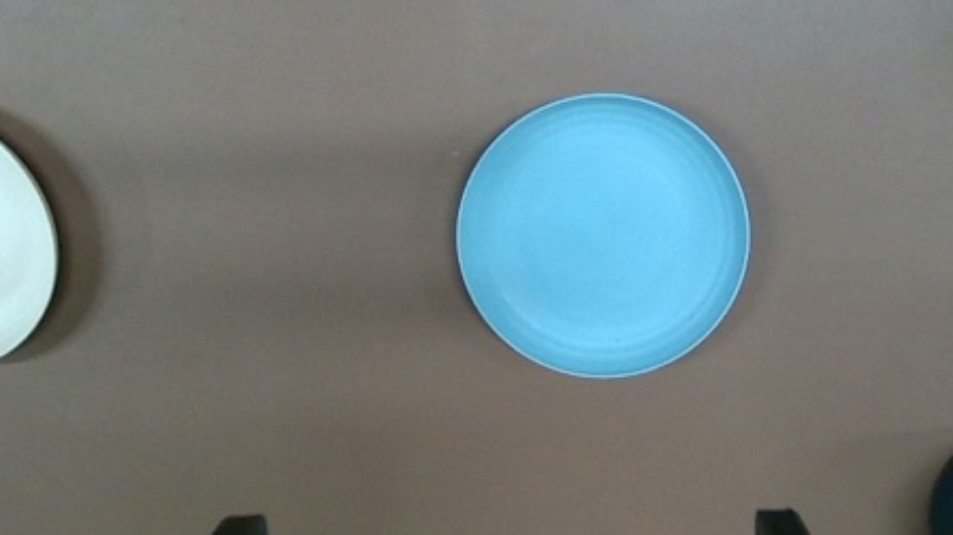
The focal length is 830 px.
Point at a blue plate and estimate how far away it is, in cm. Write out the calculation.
Position in the image: (604, 218)
Edges: (457, 235), (749, 235)
Apparent span = 749 - 457 = 292 px
Real span ~ 20.1 cm
Distance = focal length * real span / apparent span = 830 * 20.1 / 292 = 57.1 cm
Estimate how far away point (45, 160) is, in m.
0.58
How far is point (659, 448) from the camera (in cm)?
61.5
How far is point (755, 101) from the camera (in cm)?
55.8
